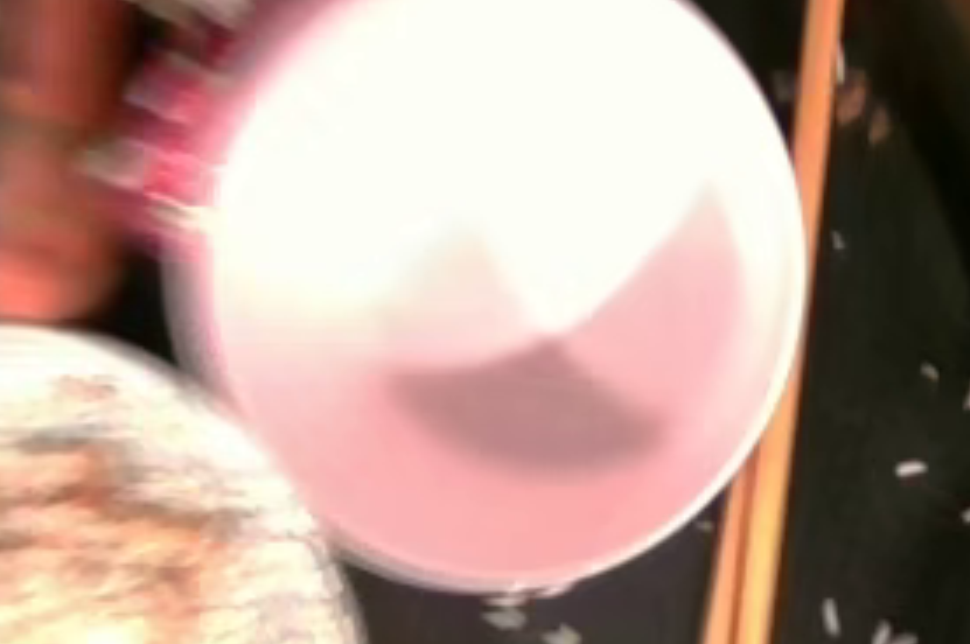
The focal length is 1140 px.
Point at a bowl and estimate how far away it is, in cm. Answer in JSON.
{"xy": [488, 274], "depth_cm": 26.3}
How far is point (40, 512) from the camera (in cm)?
29.1
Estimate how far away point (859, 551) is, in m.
0.248
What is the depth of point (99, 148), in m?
0.269
